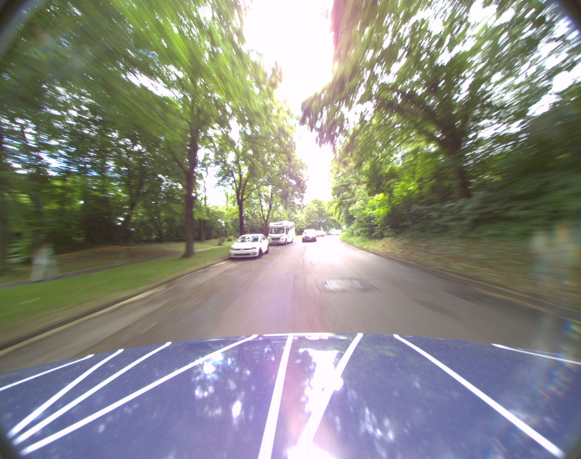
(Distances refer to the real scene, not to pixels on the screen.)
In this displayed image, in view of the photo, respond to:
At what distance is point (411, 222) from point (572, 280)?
29.3 feet

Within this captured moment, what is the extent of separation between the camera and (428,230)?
10.1m

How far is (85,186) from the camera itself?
19.2 meters

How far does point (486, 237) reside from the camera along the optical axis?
7156 mm

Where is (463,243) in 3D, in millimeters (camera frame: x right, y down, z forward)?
(6574, 467, 7800)

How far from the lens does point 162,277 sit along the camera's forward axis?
7750 millimetres

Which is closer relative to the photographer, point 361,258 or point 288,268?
point 288,268

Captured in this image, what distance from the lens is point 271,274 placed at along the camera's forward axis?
802cm

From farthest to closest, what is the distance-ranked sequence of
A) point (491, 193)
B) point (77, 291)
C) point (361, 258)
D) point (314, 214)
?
1. point (314, 214)
2. point (361, 258)
3. point (491, 193)
4. point (77, 291)

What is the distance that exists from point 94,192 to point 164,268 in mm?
15478

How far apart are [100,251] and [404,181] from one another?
24009 mm

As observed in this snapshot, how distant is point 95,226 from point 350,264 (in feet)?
86.6

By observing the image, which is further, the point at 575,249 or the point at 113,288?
the point at 113,288

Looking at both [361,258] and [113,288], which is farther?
[361,258]

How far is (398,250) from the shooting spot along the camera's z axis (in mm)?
10836

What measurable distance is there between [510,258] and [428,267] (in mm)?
2072

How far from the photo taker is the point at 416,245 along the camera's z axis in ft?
33.5

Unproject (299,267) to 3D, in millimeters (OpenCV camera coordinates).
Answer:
(382, 1661, 9509)

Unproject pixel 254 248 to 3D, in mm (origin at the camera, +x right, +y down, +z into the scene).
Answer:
(-2141, 949, 11872)

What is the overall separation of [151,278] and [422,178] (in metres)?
14.7

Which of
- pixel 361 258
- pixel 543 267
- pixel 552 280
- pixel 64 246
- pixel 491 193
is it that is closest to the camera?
pixel 552 280

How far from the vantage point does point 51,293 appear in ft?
20.1

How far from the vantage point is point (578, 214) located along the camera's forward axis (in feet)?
15.4
